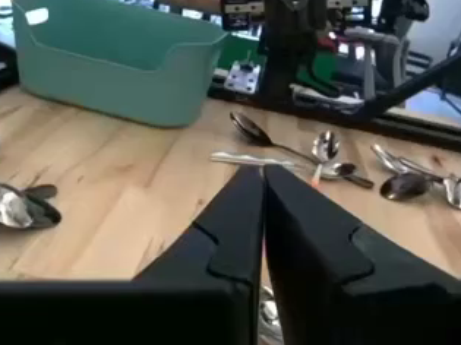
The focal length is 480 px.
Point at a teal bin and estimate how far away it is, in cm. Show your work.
Position in the image: (142, 72)
Edge pixels: (14, 34), (209, 81)
Size in the image = sqrt((209 - 14)^2 + (81 - 34)^2) = 201 px
Real size ≈ 25.9 cm
Distance from the camera = focal length * real size / size in the image = 480 * 25.9 / 201 = 61.9 cm
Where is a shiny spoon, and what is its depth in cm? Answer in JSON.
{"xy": [252, 133], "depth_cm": 63.4}
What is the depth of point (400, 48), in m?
2.306
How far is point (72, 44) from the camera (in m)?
0.746
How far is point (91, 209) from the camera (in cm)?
41.4
